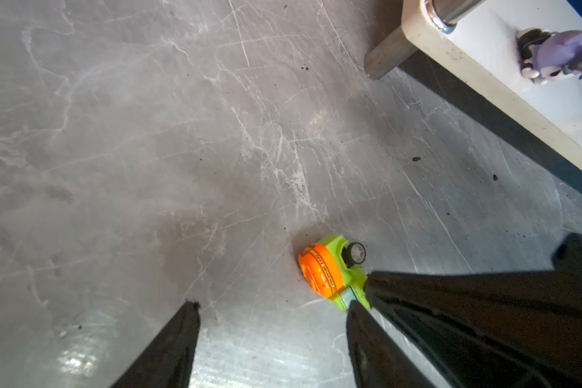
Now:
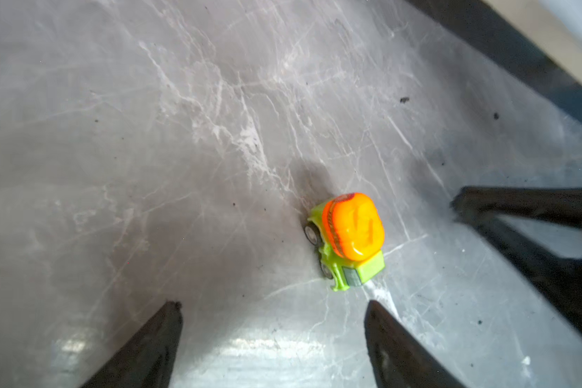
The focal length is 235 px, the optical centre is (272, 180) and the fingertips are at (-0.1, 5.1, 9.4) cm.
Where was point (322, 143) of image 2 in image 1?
[351, 188]
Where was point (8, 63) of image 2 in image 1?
[154, 118]
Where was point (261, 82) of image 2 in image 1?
[309, 139]
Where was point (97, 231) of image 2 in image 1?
[194, 236]
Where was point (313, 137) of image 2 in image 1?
[344, 182]
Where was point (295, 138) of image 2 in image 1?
[331, 182]
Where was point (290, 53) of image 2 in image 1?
[330, 118]
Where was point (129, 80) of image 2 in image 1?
[223, 133]
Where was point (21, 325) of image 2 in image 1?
[141, 298]
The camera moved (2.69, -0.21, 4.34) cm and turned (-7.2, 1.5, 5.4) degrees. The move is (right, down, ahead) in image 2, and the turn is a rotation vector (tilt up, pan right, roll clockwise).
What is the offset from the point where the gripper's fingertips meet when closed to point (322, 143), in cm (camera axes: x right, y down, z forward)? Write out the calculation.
In image 1: (351, 188)
Lens distortion: small
Corrected for the turn = (351, 188) rotated by (7.2, -1.5, -5.4) degrees = (344, 151)
Disparity in x = 344 − 322 = 22 px
Pixels from centre = 344 − 272 = 72 px
Depth = (focal length × move right − pixels from centre × move ahead) ÷ disparity = (235 × 2.69 − 72 × 4.34) ÷ 22 = (632.15 − 312.48) ÷ 22 = 319.67 ÷ 22 = 14.5 cm
Right of the camera ≈ 3.1 cm
Down from the camera ≈ -2.1 cm
Offset = (right, down, depth) − fingertips = (3.1, -2.1, 14.5) − (-0.1, 5.1, 9.4) = (3.2, -7.2, 5.1) cm
Between the fingers? no
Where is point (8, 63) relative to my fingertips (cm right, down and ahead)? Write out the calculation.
In image 1: (154, 118)
Lens distortion: small
Corrected for the turn = (154, 118) rotated by (7.2, -1.5, -5.4) degrees = (134, 97)
Disparity in x = 134 − 8 = 126 px
Pixels from centre = 134 − 272 = -138 px
Depth = (focal length × move right − pixels from centre × move ahead) ÷ disparity = (235 × 2.69 − (-138) × 4.34) ÷ 126 = (632.15 − (-598.92)) ÷ 126 = 1231.07 ÷ 126 = 9.8 cm
Right of the camera ≈ -11.0 cm
Down from the camera ≈ -4.5 cm
Offset = (right, down, depth) − fingertips = (-11.0, -4.5, 9.8) − (-0.1, 5.1, 9.4) = (-10.9, -9.6, 0.4) cm
Between the fingers? no
